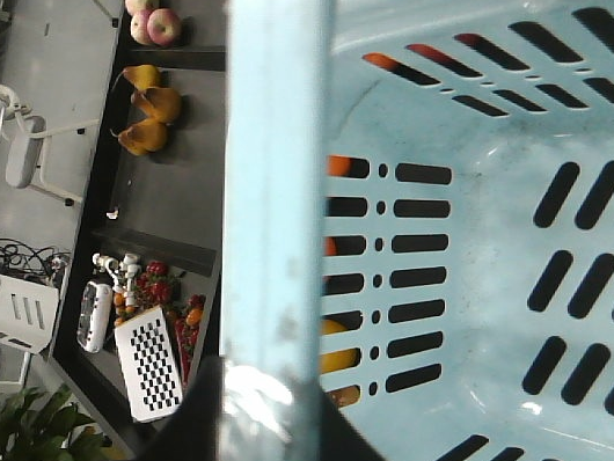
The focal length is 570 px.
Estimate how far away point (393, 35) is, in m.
0.195
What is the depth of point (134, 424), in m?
1.200
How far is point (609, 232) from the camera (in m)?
0.259
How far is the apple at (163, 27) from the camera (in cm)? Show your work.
Physical size ≈ 7.3 cm
Edge pixels: (147, 27), (180, 27)
Apparent size = 180 - 147 = 33 px
Depth = focal length · physical size / apparent size = 570 · 7.3 / 33 = 126.1 cm
